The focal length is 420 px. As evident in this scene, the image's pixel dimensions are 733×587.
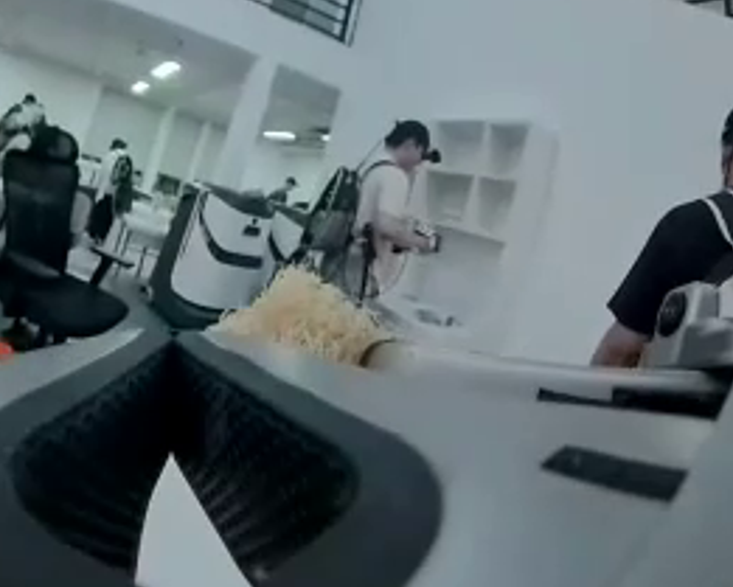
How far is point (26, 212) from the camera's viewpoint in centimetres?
137.4

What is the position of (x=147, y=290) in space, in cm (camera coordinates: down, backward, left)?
(7.0, -324.1, 171.6)

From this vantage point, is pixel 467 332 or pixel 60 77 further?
pixel 60 77

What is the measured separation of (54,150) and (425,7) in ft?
10.603

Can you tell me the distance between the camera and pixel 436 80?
3073 mm

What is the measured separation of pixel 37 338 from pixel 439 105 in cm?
291.3

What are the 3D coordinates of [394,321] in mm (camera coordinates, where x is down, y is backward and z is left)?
(144, -2421, -144)

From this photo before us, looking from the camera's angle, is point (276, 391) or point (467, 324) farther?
point (467, 324)

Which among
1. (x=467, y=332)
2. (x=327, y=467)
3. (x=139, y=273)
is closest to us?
(x=327, y=467)

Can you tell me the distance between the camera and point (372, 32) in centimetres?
383.1

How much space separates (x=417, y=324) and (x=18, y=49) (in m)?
5.459

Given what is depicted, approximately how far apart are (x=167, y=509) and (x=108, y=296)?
1.566m

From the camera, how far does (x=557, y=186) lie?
2480 mm

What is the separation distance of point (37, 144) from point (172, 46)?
2.802 m

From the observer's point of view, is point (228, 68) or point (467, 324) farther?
point (228, 68)

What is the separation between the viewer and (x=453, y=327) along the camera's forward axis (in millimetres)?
2459

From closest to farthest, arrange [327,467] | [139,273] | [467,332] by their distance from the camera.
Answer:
1. [327,467]
2. [467,332]
3. [139,273]

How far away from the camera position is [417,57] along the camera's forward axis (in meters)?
3.280

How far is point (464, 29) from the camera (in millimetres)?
2909

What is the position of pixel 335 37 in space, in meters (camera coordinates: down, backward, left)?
(-2.598, -4.017, 0.144)

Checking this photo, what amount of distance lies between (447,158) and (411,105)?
2.323 ft

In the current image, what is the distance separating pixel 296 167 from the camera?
5.358 m

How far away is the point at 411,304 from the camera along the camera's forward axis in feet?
8.700
